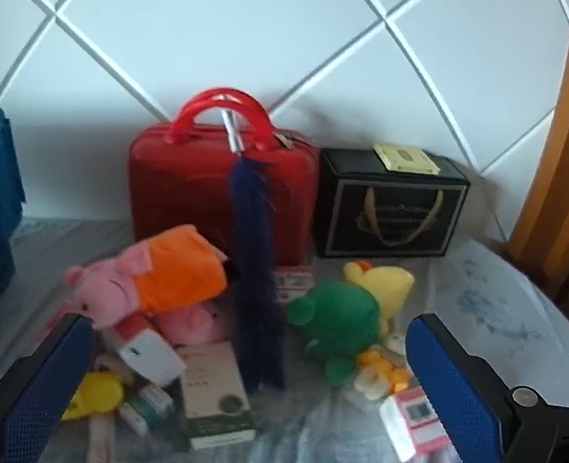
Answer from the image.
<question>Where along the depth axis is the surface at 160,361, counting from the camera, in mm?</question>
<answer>413 mm.</answer>
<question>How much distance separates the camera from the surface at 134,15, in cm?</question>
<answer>53.2 cm.</answer>
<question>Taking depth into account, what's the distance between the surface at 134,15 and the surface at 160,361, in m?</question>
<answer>0.546 m.</answer>
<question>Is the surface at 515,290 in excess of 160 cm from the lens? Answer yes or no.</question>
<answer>No.</answer>
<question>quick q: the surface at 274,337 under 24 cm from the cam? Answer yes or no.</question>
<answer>No.</answer>
